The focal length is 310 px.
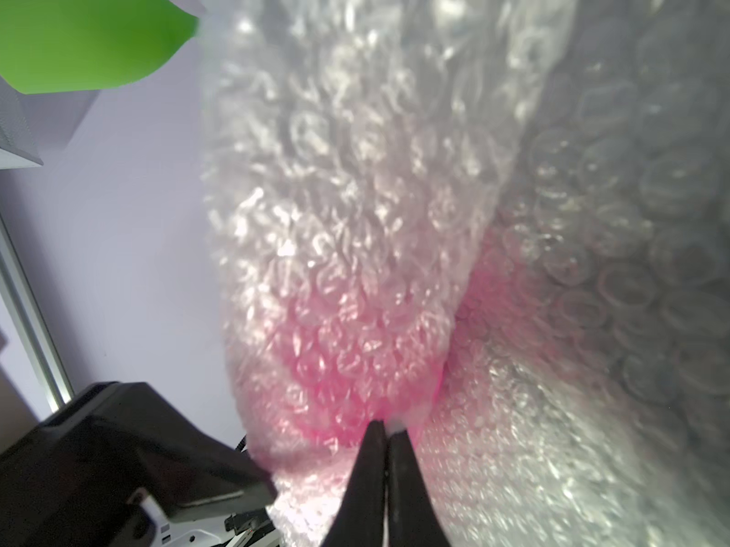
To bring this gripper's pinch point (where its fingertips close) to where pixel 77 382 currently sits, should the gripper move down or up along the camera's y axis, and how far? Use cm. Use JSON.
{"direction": "down", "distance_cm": 13.7}

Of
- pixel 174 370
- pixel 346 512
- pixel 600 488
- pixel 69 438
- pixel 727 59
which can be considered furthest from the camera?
pixel 174 370

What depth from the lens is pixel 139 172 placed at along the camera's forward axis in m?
0.593

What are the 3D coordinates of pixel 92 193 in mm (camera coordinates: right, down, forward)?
(-482, -132, 571)

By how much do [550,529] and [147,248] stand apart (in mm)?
707

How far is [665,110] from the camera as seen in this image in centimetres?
5.1

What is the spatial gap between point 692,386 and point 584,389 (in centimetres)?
2.6

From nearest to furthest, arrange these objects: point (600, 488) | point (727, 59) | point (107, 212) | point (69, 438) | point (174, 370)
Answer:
point (727, 59)
point (600, 488)
point (69, 438)
point (107, 212)
point (174, 370)

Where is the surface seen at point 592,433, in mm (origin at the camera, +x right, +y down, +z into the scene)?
(66, 43, 86)

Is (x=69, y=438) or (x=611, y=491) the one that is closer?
(x=611, y=491)

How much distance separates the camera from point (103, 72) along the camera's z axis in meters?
0.221

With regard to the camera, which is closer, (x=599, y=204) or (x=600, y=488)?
(x=599, y=204)

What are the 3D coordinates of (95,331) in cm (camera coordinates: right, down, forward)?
(-49.4, 9.9, 59.8)

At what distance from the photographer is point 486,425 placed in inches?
4.75

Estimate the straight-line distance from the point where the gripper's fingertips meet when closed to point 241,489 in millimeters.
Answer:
72

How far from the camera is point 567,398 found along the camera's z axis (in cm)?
9.0

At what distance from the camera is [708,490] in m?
0.064

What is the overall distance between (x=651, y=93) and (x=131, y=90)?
0.758m

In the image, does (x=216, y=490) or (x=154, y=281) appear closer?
(x=216, y=490)

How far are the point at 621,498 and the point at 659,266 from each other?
2.62 inches

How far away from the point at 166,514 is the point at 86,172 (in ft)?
2.156

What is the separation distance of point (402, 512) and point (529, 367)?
2.37 inches

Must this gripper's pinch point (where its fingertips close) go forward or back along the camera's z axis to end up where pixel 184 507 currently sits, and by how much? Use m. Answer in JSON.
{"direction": "forward", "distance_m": 0.024}

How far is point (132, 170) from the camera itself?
23.17 inches

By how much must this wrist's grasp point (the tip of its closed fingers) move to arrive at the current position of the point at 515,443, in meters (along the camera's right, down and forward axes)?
(0.049, 0.010, 0.015)

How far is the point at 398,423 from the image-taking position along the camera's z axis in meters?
0.117

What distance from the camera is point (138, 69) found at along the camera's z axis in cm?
23.5
